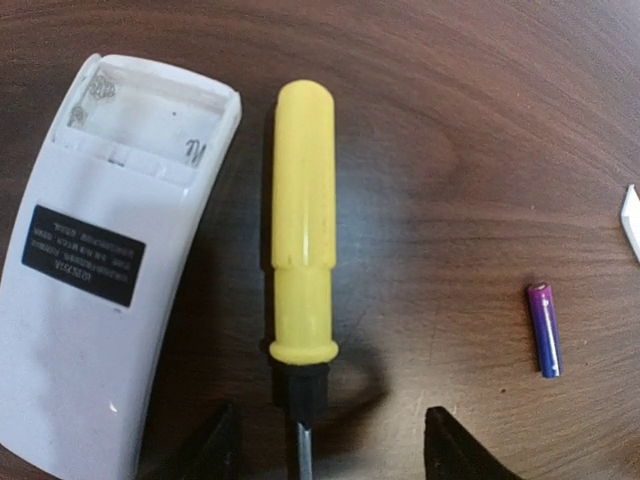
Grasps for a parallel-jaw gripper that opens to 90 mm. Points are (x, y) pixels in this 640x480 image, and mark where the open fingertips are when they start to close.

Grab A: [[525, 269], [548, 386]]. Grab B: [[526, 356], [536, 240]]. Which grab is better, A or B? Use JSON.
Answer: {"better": "A", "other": "slips"}

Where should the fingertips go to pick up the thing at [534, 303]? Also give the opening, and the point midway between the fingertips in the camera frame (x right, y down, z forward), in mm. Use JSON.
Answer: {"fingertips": [[517, 348], [561, 316]], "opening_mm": 31, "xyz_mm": [92, 36, 123]}

